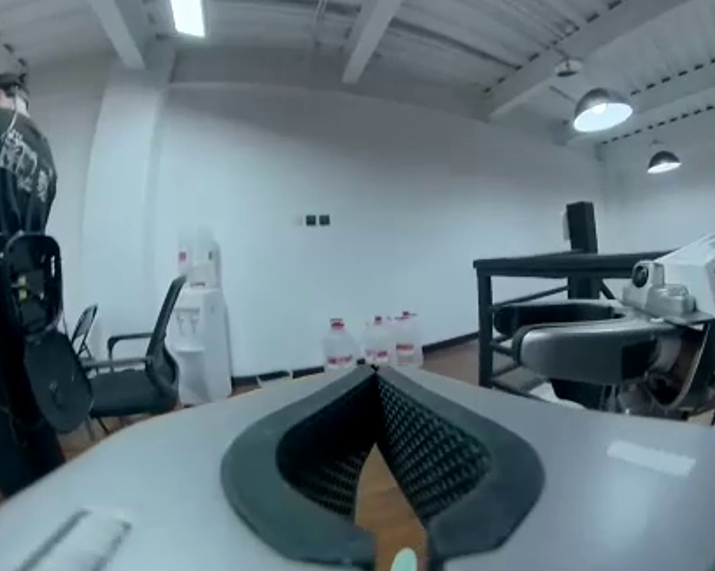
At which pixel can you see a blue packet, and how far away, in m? not in the image
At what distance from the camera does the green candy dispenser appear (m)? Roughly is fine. not visible
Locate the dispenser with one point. 202,307
